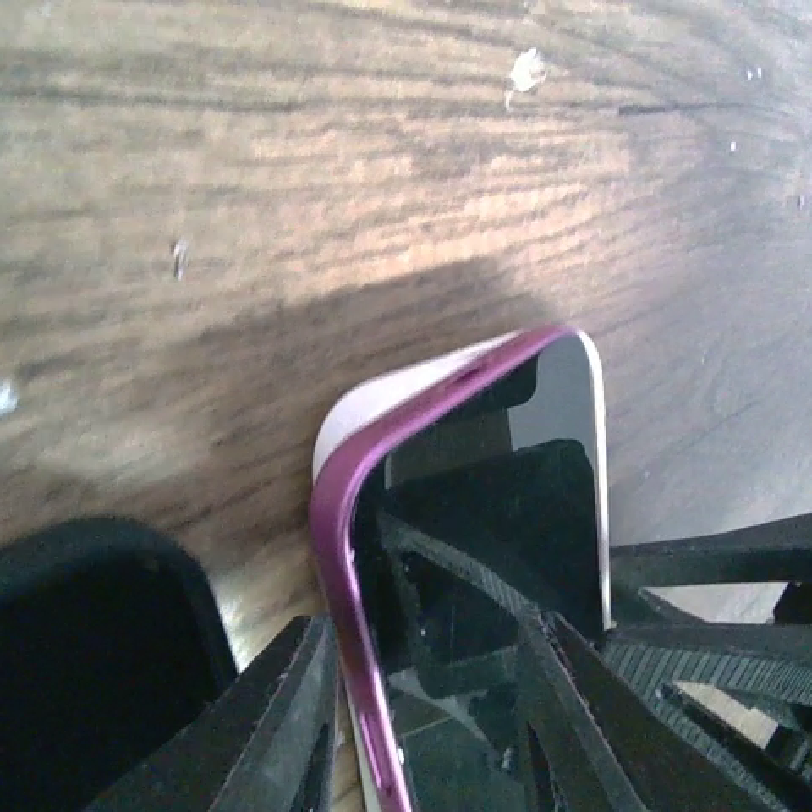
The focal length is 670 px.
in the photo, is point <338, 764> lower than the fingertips Yes.
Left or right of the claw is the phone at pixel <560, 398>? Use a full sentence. With respect to the fingers, the phone at pixel <560, 398> is located on the right.
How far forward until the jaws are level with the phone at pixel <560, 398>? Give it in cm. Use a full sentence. Ignoring sideways offset, the phone at pixel <560, 398> is ahead of the fingertips along the gripper's axis by 4.5cm.
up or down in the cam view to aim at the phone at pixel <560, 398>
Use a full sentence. Going by the hand-eye camera, the hand must shift toward the phone at pixel <560, 398> up.
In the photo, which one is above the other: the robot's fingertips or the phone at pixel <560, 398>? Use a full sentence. In the photo, the phone at pixel <560, 398> is above the robot's fingertips.
